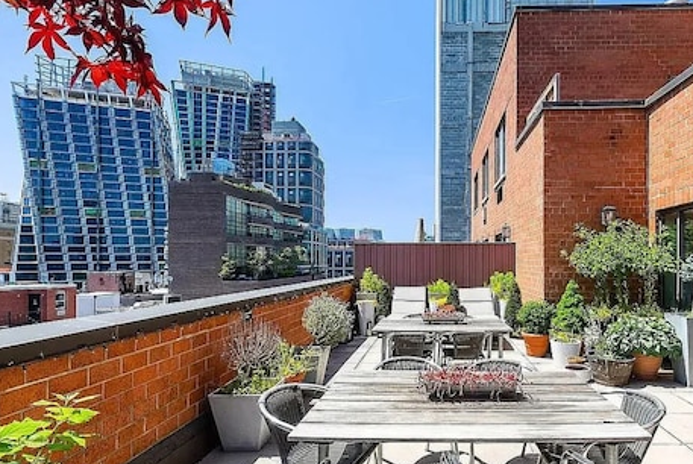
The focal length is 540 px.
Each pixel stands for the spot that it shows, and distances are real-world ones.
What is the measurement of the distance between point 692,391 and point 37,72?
90.4m

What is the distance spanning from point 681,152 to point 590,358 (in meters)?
2.80

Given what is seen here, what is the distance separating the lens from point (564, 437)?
2198mm

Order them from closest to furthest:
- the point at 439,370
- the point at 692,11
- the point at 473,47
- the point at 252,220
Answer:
the point at 439,370 < the point at 692,11 < the point at 473,47 < the point at 252,220

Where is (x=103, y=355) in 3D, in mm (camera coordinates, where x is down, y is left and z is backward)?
(648, 1260, -2970)

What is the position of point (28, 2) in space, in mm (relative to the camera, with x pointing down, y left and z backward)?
(-519, 713, -1286)

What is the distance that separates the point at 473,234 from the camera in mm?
22167

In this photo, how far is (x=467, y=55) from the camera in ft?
100

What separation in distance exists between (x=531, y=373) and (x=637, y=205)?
17.0 feet

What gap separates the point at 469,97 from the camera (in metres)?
30.1

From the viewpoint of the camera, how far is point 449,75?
31.0m

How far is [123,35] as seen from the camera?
1.34 m

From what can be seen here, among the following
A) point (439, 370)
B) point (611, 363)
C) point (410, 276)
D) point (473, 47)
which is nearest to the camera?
point (439, 370)

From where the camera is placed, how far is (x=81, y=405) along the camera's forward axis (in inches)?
109

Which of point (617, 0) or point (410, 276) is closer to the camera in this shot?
point (617, 0)

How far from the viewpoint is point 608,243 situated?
6.69 metres

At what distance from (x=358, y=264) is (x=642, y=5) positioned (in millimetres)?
7792

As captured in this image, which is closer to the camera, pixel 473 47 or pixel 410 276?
pixel 410 276

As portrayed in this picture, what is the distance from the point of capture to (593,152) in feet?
24.5

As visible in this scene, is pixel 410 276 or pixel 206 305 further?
pixel 410 276

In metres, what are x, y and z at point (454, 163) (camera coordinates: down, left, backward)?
(-4.31, -6.79, -33.21)

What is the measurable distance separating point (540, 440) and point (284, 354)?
2.94 m

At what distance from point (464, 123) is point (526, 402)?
30365mm
